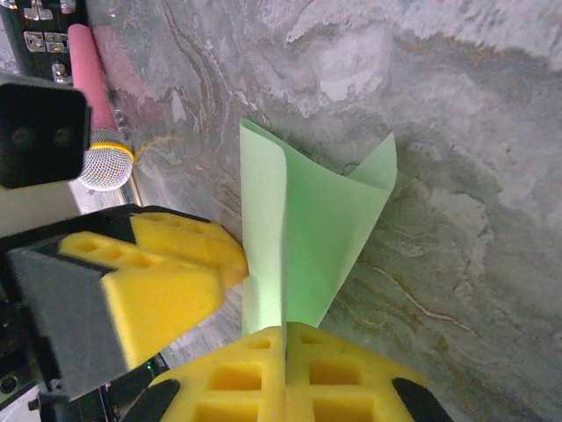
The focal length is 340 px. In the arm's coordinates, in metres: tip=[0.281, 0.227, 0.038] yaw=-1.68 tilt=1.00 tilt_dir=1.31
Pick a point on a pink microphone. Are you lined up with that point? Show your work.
Pink microphone: pixel (108, 158)
Spot straight below the gripper: (350, 311)
Gap right in the image: about -0.262 m
Gap up in the image: about 0.019 m
Image right, in the arm's axes = (cos(yaw), sin(yaw)) = (cos(-1.68), sin(-1.68)) = (-0.109, -0.994)
Image up, in the arm's axes = (-sin(yaw), cos(yaw)) = (0.994, -0.109)
Move = gap right * image right + gap up * image up = -0.262 * (-0.109, -0.994) + 0.019 * (0.994, -0.109) = (0.047, 0.258) m
Goal = tip + move = (0.281, 0.227) + (0.047, 0.258) = (0.328, 0.485) m
Length of the move = sqrt(0.047^2 + 0.258^2) = 0.262 m
Lined up (within 0.02 m)? 0.262 >= 0.02, so no
